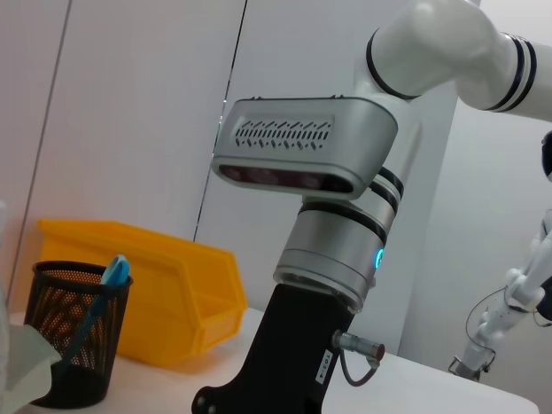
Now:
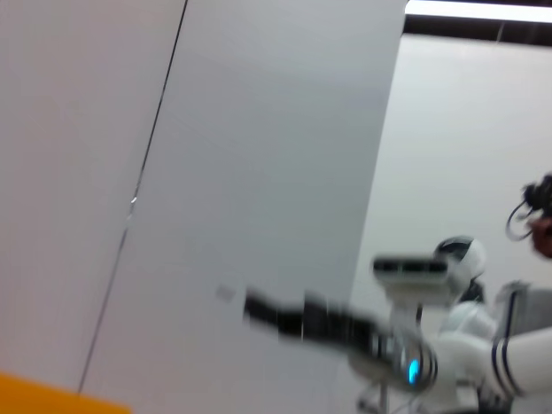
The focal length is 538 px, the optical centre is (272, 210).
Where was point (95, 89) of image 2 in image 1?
out of view
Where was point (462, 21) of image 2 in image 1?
out of view
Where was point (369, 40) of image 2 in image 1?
out of view
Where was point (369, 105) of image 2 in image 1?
out of view
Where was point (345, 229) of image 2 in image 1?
[435, 106]
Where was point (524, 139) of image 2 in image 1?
out of view
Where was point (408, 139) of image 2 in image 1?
[521, 19]
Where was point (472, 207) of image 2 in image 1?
out of view
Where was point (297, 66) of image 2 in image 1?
out of view
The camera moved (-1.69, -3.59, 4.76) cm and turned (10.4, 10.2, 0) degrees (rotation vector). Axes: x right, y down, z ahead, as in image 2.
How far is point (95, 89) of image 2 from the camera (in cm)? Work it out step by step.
Match in image 1: out of view, so can't triangulate
Depth by eye ~ 79.0 cm
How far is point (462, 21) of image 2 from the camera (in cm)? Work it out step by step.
Match in image 1: out of view, so can't triangulate
Depth by eye ~ 374.5 cm
